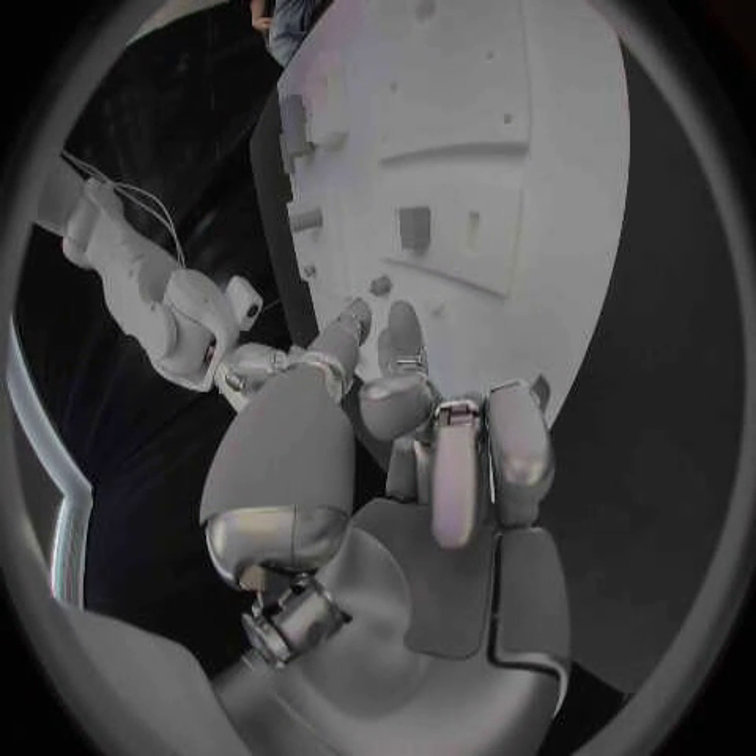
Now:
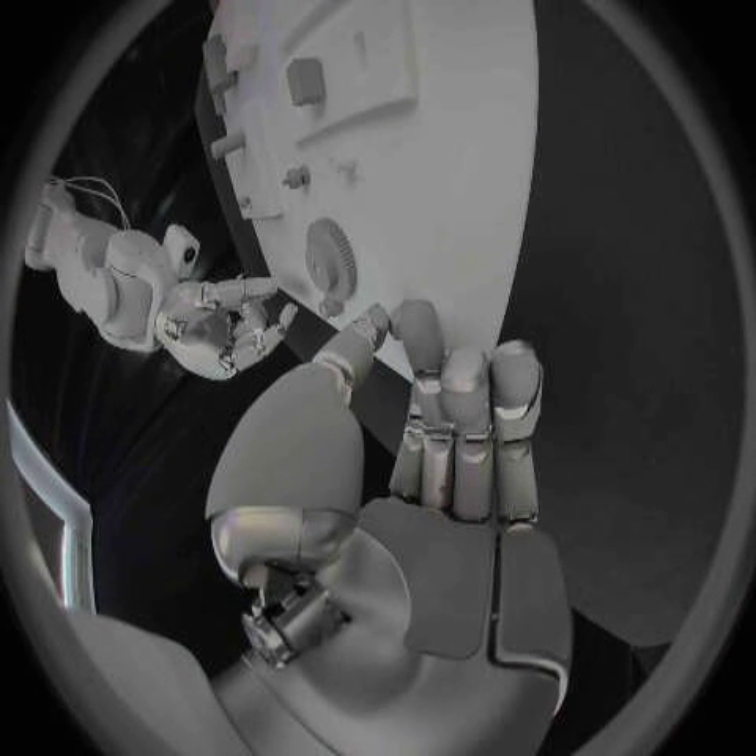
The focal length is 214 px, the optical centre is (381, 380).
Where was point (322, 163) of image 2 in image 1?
[410, 288]
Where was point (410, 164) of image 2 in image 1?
[494, 333]
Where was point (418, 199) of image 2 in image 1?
[494, 358]
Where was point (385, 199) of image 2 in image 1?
[466, 345]
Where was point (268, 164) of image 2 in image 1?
[346, 254]
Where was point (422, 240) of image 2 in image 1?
[491, 386]
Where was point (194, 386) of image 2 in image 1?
[216, 405]
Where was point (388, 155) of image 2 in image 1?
[477, 317]
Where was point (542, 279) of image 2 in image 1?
[571, 433]
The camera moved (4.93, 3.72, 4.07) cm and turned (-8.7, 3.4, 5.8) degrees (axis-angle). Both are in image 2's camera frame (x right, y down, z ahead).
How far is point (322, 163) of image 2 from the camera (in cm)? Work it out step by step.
Same point in image 1: (410, 288)
Lens distortion: too large to triangulate
Depth ≈ 12.2 cm
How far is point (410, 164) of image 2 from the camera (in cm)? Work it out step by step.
Same point in image 1: (494, 333)
Lens distortion: too large to triangulate
Depth ≈ 8.9 cm
